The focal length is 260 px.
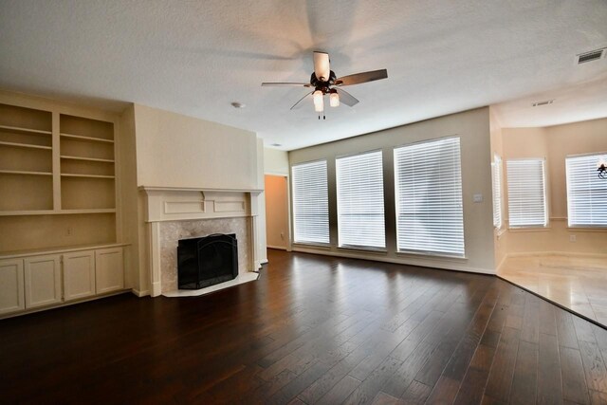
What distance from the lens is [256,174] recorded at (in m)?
5.52

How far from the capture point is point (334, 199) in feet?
21.0

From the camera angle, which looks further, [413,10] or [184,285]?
[184,285]

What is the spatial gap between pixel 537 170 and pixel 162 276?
25.7ft

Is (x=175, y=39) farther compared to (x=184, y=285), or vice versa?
(x=184, y=285)

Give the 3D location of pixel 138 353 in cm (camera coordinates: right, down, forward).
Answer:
(-149, 136, 232)

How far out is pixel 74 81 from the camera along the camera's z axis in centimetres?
309

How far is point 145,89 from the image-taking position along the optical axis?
3361 mm

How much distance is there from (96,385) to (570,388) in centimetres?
335

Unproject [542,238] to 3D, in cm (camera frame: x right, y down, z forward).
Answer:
(533, 80, 573)

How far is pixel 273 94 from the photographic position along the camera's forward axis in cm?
359

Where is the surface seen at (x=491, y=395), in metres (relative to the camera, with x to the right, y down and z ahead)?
(1.24, 1.27, 1.70)

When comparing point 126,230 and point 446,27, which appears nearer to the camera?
point 446,27

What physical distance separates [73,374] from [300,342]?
1.84m

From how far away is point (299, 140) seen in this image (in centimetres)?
616

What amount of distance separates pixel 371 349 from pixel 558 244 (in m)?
6.08

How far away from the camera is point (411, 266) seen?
5.13 metres

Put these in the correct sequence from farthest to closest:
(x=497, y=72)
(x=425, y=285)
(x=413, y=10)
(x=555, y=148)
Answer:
1. (x=555, y=148)
2. (x=425, y=285)
3. (x=497, y=72)
4. (x=413, y=10)

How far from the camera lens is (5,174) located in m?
3.45

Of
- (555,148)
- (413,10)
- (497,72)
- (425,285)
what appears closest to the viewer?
(413,10)

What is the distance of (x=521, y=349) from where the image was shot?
2.21m

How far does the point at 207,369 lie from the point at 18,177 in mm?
3855

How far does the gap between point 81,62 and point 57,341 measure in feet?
9.49
